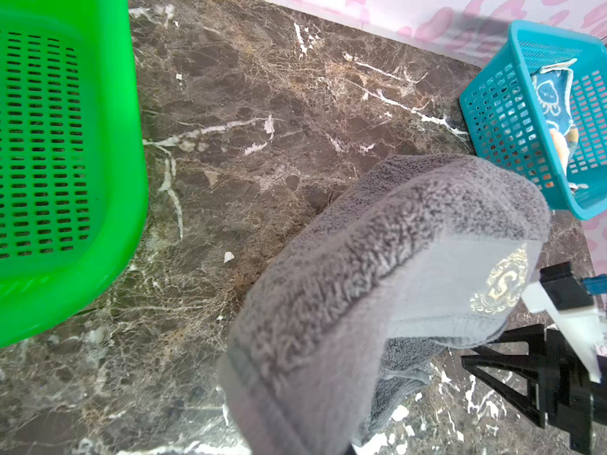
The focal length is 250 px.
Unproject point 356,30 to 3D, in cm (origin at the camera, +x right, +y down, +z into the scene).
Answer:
(7.6, -26.5, 36.7)

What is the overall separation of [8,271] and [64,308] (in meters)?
0.111

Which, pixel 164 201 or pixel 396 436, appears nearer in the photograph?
pixel 164 201

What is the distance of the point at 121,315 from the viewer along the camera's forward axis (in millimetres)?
201

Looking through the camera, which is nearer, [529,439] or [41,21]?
[41,21]

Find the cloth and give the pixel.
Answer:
(381,276)

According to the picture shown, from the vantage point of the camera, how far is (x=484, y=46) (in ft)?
1.633

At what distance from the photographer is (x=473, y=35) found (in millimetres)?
469

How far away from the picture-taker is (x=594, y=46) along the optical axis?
46.2 cm

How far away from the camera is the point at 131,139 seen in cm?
13.7

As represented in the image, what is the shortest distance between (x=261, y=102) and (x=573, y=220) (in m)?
0.675

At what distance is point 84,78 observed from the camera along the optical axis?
8.39 inches

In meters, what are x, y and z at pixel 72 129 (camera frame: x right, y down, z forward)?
(-0.185, -0.073, 0.203)

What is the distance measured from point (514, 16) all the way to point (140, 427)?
0.735 meters

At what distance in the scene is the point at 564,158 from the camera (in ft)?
1.115

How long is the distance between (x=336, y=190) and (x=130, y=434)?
0.276 m

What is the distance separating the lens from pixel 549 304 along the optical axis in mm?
236

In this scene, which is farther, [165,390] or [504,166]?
[504,166]
